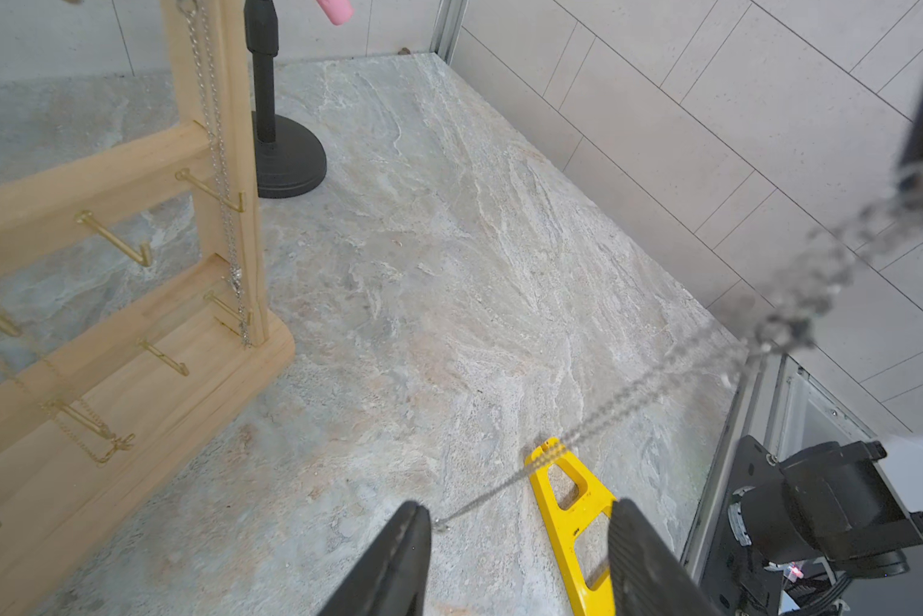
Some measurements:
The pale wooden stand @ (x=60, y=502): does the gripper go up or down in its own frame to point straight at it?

down

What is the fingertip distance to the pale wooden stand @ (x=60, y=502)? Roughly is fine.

approx. 29 cm

